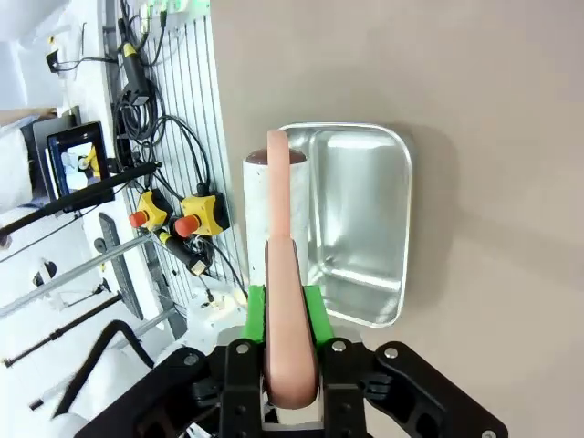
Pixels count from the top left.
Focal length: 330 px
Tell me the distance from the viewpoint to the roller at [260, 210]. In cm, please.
19.6 cm

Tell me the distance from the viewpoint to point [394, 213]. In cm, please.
30.4 cm

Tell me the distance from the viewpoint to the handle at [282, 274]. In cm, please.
13.9 cm

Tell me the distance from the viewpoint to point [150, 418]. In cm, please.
7.6 cm

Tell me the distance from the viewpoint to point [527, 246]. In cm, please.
23.7 cm

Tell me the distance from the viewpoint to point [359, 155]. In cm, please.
30.1 cm

